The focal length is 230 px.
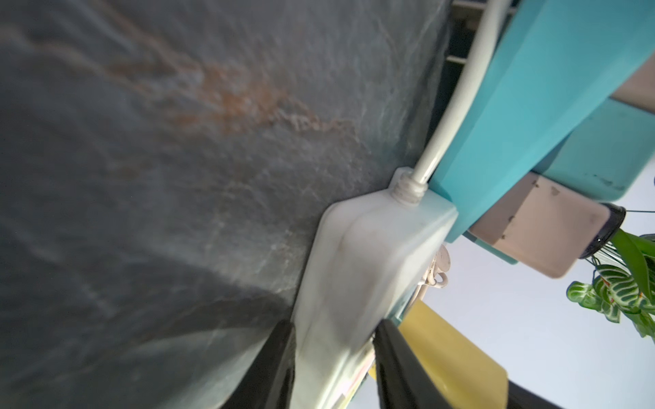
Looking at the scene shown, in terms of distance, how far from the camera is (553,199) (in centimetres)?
11.4

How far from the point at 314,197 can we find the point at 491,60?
6.8 cm

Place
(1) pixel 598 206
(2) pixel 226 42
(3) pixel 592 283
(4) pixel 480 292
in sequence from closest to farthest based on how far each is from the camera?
1. (2) pixel 226 42
2. (1) pixel 598 206
3. (3) pixel 592 283
4. (4) pixel 480 292

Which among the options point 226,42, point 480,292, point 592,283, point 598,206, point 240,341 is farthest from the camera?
point 480,292

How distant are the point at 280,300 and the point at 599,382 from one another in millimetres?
828

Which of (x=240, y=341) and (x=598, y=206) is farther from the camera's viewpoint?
(x=598, y=206)

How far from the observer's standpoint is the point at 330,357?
0.275 ft

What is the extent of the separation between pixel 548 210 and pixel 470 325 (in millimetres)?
626

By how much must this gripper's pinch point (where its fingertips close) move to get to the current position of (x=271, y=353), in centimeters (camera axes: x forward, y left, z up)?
(-2.2, 1.9, 0.5)

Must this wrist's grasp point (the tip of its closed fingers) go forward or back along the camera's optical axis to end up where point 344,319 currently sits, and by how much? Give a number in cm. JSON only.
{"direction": "back", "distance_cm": 1.9}

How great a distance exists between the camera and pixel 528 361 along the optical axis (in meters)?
0.553

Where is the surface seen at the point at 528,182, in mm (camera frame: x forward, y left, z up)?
(118, -102, 9)

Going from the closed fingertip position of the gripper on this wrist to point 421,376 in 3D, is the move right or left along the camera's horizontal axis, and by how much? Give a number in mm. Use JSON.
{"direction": "right", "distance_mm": 25}

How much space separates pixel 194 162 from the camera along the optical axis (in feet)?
0.133

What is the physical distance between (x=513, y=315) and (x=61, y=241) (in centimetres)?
78.9

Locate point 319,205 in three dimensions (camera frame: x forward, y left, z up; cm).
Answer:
(7.6, 0.3, -0.1)

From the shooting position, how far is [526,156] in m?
0.084

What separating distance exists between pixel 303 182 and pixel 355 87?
0.091 feet

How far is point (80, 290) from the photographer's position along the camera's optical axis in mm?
37

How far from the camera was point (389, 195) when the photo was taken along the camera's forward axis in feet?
0.314

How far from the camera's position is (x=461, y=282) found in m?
0.626

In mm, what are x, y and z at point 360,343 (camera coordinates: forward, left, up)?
(82, -11, -47)

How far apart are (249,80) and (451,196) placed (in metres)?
0.108

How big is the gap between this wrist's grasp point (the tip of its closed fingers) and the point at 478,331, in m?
0.682

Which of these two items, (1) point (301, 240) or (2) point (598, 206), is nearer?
(1) point (301, 240)

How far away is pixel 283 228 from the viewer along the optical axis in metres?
0.068
